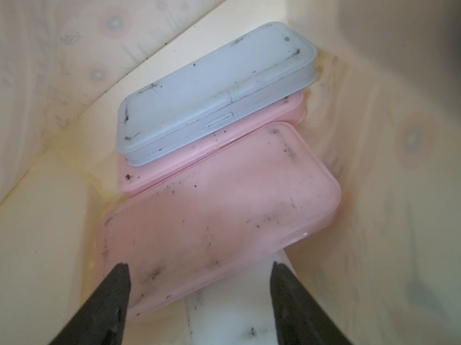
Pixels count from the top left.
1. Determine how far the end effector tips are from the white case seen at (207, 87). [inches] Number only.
6.0
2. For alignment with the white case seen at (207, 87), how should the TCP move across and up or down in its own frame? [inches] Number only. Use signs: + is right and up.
(0.2, 1.2)
